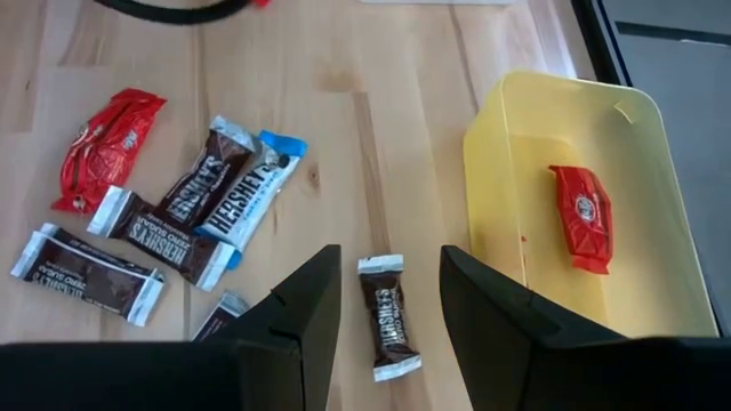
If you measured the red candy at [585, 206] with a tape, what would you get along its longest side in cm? approximately 8.1 cm
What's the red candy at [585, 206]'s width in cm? approximately 3.6 cm
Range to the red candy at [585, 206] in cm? approximately 27.5 cm
